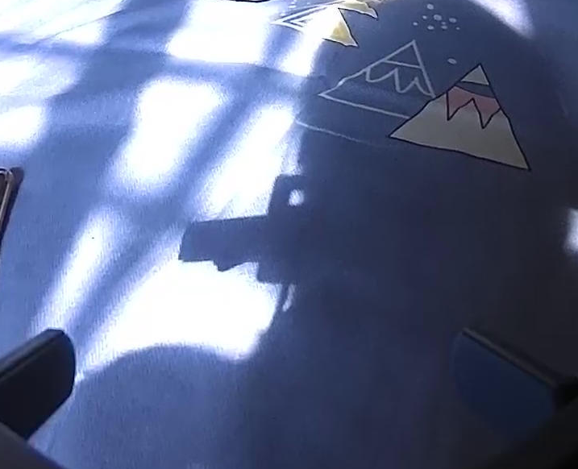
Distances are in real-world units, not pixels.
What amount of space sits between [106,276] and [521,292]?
21.0cm

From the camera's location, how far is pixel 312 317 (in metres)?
0.28

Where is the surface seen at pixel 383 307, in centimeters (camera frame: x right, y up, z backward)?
(4.4, -3.5, -28.1)

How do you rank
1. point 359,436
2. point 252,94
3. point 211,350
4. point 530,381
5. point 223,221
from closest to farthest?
point 530,381 → point 359,436 → point 211,350 → point 223,221 → point 252,94

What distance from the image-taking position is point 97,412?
25.5 centimetres

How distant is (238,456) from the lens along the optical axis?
23.7 cm

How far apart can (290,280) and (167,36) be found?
0.28 metres

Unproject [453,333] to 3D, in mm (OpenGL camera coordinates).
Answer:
(75, -46, -267)

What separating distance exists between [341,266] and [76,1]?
1.383 ft

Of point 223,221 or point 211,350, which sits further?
point 223,221

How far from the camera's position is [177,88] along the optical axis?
0.42 metres

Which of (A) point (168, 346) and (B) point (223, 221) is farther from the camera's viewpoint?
(B) point (223, 221)

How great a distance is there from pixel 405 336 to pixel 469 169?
12.0cm

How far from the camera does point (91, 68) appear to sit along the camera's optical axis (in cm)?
45.3

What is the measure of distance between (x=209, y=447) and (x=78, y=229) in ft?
0.51

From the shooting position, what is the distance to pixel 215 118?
39.0 cm

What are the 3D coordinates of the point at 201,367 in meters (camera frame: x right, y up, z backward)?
(-0.040, -0.061, -0.267)

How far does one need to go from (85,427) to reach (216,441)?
2.39 inches

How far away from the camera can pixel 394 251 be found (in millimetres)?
302

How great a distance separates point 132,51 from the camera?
461 millimetres

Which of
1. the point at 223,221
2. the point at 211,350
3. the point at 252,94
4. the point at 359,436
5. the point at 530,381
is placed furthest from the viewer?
the point at 252,94

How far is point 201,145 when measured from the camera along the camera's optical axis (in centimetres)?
37.2

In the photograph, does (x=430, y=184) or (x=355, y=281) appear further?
(x=430, y=184)
